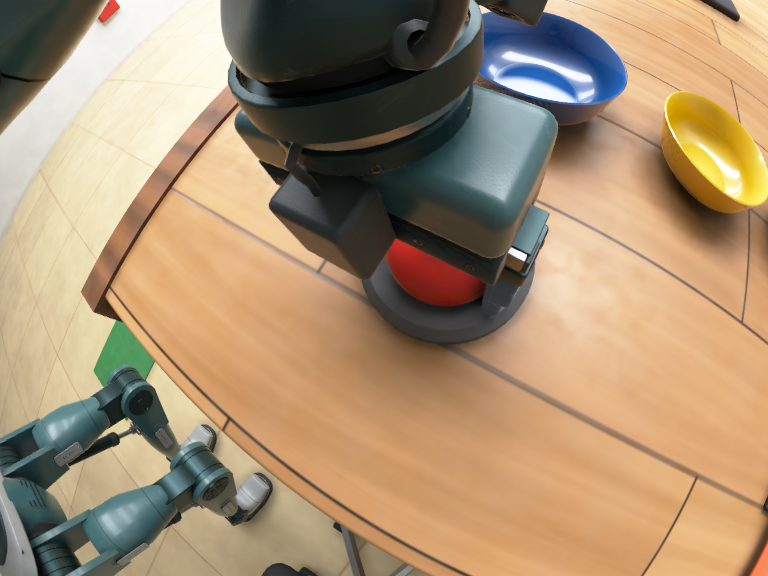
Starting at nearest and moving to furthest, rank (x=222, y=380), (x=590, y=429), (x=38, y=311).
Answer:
(x=590, y=429) < (x=222, y=380) < (x=38, y=311)

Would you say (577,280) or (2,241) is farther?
(2,241)

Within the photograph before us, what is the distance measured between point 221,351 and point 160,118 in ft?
7.406

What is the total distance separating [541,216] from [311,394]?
0.602 ft

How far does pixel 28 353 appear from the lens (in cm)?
137.1

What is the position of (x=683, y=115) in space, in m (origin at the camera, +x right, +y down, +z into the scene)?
(0.290, -0.167, 0.216)

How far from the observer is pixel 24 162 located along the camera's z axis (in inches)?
77.07

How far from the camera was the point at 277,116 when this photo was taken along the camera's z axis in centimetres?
6.6

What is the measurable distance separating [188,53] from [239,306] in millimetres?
2909

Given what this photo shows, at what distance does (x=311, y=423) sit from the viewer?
8.66 inches

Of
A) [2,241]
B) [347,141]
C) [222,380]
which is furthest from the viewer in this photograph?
[2,241]

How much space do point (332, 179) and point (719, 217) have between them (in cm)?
34.0

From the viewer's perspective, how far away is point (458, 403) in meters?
0.208

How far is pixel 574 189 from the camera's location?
0.239 metres

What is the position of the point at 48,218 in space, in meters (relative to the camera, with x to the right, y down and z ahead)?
(-2.603, -0.539, 1.746)

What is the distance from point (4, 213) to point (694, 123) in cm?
458.9

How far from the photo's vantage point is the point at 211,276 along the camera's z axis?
273mm

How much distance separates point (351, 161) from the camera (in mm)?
83

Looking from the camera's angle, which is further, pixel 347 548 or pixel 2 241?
pixel 2 241

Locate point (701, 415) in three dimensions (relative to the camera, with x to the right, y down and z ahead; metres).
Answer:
(0.234, 0.094, 0.166)

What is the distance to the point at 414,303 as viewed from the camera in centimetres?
21.9

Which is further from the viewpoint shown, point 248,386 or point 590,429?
point 248,386

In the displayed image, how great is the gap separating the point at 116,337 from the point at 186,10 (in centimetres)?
367.7
